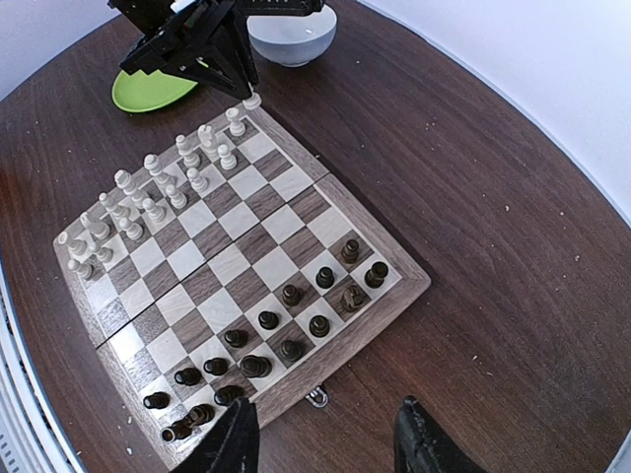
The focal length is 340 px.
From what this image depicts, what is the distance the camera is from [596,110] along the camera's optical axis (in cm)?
32.1

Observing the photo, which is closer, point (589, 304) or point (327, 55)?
point (589, 304)

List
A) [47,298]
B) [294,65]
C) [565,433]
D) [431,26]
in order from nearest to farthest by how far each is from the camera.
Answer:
[565,433], [47,298], [294,65], [431,26]

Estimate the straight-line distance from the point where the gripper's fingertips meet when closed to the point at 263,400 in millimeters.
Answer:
179

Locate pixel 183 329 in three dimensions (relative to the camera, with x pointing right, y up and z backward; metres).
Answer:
(-0.118, -0.083, -0.265)

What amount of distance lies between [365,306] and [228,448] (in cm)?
22.0

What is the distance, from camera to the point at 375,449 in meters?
0.250

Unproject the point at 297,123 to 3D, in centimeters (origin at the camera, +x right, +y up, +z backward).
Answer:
(-2.8, 13.0, -38.1)

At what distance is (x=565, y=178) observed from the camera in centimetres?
36.2

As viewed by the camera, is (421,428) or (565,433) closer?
(421,428)

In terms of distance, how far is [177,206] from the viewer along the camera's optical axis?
1.011 ft

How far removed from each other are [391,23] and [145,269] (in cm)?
51.4

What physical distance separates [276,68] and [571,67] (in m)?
0.405

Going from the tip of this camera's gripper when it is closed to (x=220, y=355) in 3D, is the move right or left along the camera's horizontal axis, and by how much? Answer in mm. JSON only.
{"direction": "left", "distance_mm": 85}

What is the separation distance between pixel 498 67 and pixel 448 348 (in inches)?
16.04

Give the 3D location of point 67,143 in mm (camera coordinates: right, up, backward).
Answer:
(-367, 131, -377)

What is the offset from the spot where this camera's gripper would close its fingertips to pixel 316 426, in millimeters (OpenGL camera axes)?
(-5, -113, -167)

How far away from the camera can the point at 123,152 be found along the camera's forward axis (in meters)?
0.367

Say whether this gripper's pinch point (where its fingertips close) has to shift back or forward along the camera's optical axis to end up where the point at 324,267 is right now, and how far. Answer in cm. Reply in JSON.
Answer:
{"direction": "forward", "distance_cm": 17.3}

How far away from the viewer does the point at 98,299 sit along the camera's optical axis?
272mm

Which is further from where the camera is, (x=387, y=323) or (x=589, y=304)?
(x=589, y=304)

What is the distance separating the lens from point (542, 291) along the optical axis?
12.04 inches

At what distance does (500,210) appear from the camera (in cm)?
34.2

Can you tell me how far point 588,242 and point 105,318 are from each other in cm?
54.8

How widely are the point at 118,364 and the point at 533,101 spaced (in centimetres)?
60.7

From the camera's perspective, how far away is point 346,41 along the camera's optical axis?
1.467 feet

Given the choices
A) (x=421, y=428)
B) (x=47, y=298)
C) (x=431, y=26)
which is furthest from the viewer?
(x=431, y=26)
